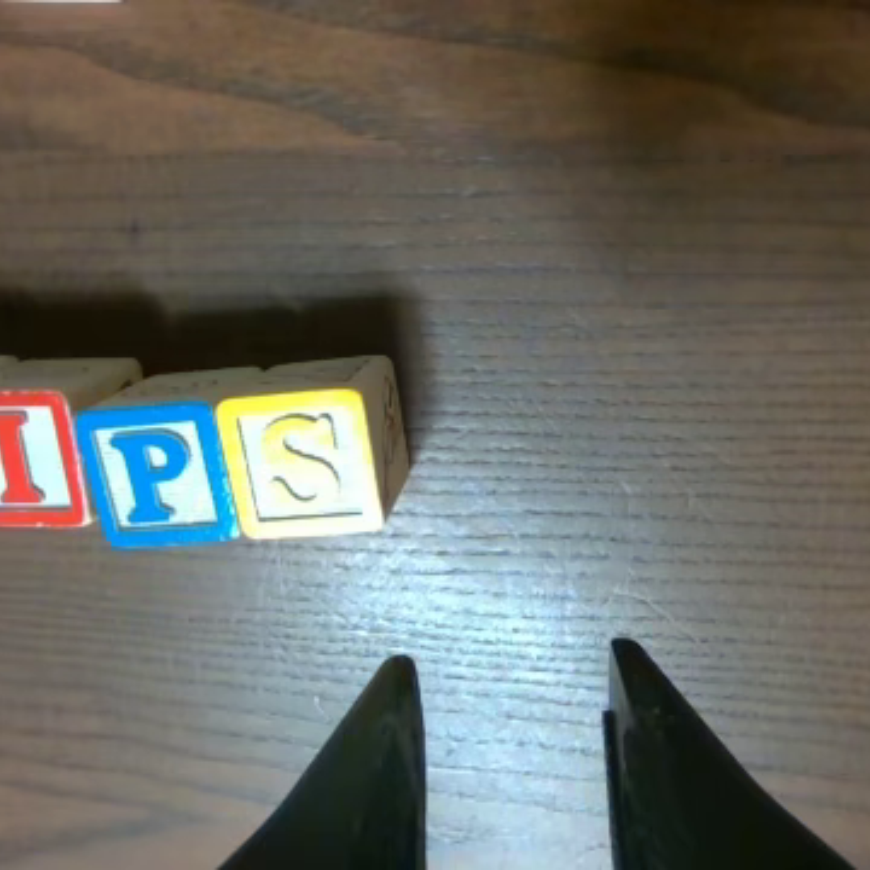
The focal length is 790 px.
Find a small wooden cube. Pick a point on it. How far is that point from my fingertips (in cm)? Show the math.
Where the fingertips would meet: pixel (488, 719), depth ≈ 9.5 cm
Small wooden cube: pixel (312, 431), depth ≈ 15.1 cm
Ahead = object depth - fingertip depth = 15.1 - 9.5 = 5.6 cm
Right of the fingertips ≈ -3.4 cm
Down from the fingertips ≈ -3.5 cm
Distance = sqrt(ahead^2 + right^2 + down^2) = sqrt(5.6^2 + (-3.4)^2 + (-3.5)^2) = 7.4 cm
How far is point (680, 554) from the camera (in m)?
0.18
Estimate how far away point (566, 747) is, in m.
0.20
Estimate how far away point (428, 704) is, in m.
0.20
